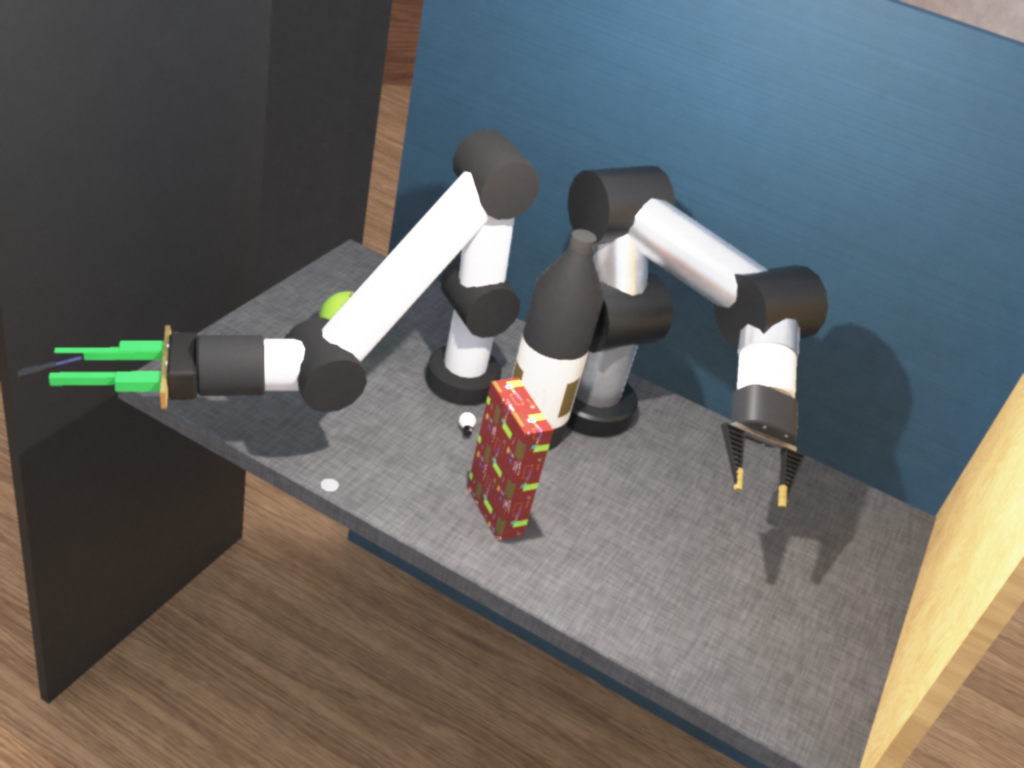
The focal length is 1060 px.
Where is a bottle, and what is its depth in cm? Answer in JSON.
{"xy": [560, 331], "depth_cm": 130.6}
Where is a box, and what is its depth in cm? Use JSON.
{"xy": [508, 458], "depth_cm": 122.4}
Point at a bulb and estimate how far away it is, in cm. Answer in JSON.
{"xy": [467, 423], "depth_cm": 141.7}
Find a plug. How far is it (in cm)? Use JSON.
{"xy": [46, 367], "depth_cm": 119.4}
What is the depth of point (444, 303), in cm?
166.3
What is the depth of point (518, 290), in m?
1.83
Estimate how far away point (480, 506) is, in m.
1.31
